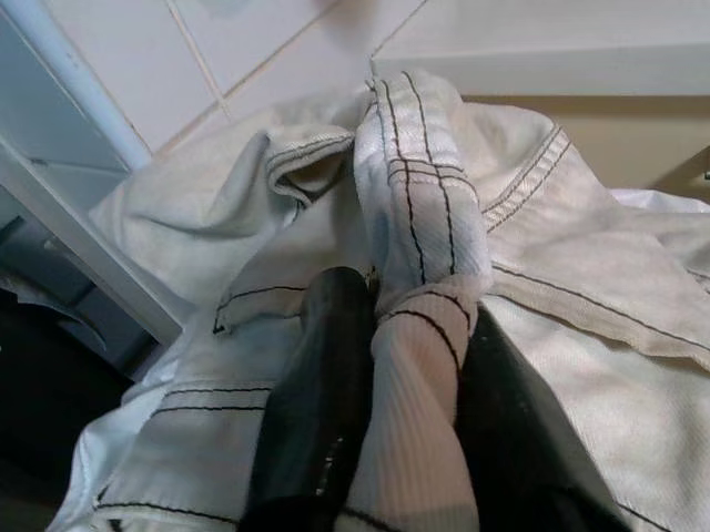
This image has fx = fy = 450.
| pixel column 243, row 372 range from camera | 104 mm. |
| range to pixel column 374, row 112 | 114 mm. |
| nearer item, pixel column 695, row 41 vs pixel column 302, row 57 | Pixel column 695, row 41. |
| viewer distance to pixel column 254, row 74 | 292 mm. |
| range to pixel column 281, row 328 | 107 mm. |
| distance camera to pixel column 275, row 45 | 302 mm. |
